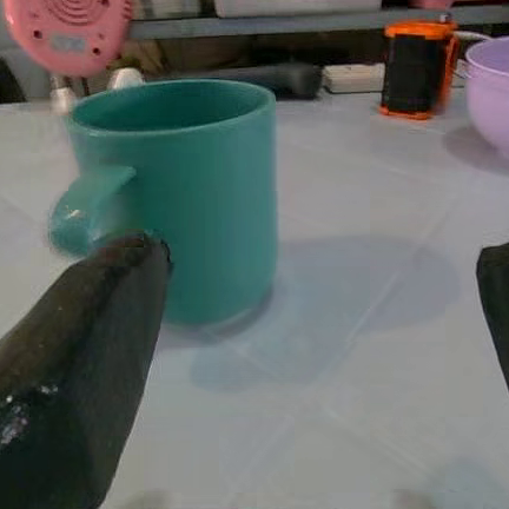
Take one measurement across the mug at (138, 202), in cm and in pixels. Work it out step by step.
Physical size ≈ 8.7 cm
Edge pixels: (58, 202), (276, 202)
Size in the image = 276 - 58 = 218 px
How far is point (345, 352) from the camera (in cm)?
20.2
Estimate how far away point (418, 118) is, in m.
0.49
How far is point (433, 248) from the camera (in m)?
0.27
